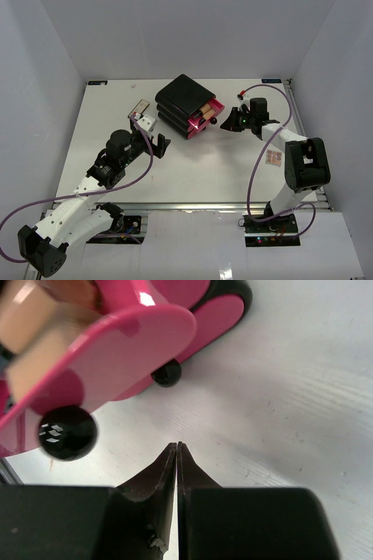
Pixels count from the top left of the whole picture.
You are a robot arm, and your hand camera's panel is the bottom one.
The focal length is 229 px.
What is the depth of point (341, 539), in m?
0.172
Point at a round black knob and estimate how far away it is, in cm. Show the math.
Pixel: (67, 433)
Edges: (60, 408), (74, 459)
Size in pixels = sqrt((74 - 60)^2 + (459 - 408)^2) = 53 px
Physical size ≈ 2.8 cm
Distance = focal length * physical size / size in pixels = 229 * 2.8 / 53 = 12.1 cm
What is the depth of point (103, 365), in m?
0.099
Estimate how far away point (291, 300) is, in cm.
18.9
